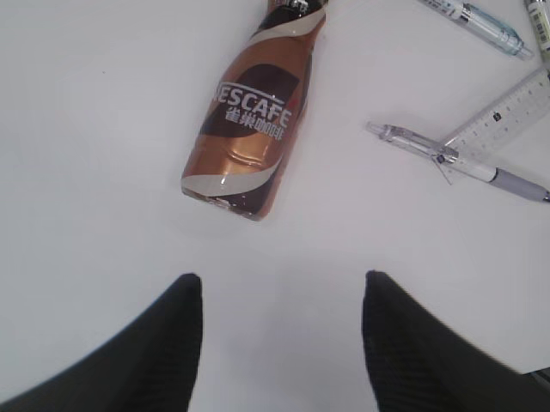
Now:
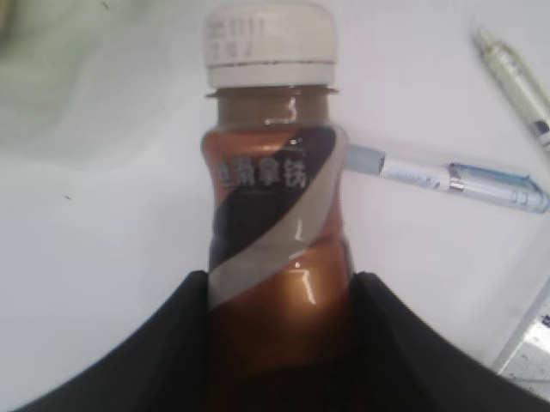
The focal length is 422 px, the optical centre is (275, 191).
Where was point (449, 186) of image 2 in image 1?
[460, 15]
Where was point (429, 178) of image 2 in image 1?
[449, 4]
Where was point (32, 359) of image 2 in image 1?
[160, 43]
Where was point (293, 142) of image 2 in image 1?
out of view
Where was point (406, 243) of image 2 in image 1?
[420, 48]
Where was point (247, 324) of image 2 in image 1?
out of view
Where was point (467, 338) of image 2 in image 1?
[440, 121]
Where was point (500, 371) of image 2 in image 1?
[455, 140]
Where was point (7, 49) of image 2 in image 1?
out of view
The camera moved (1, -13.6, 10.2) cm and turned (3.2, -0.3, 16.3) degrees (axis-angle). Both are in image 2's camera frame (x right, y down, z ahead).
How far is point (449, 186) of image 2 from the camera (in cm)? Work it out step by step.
Same point in image 1: (460, 15)
Lens distortion: small
Corrected for the turn = (460, 15) rotated by (-3.2, 0.3, -16.3) degrees = (406, -2)
Parallax in y = -2 - 186 = -188 px
Pixels from centre = -2 - 191 = -193 px
Depth = (focal length * move down - pixels from centre * move ahead) / parallax = (422 * (-13.6) - (-193) * 10.2) / (-188) = (-5739.2 - (-1968.6)) / (-188) = -3770.6 / (-188) = 20.1 cm
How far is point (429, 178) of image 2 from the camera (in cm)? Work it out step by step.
Same point in image 1: (449, 4)
Lens distortion: small
Corrected for the turn = (449, 4) rotated by (-3.2, 0.3, -16.3) degrees = (392, -9)
Parallax in y = -9 - 178 = -187 px
Pixels from centre = -9 - 191 = -200 px
Depth = (focal length * move down - pixels from centre * move ahead) / parallax = (422 * (-13.6) - (-200) * 10.2) / (-187) = (-5739.2 - (-2040)) / (-187) = -3699.2 / (-187) = 19.8 cm
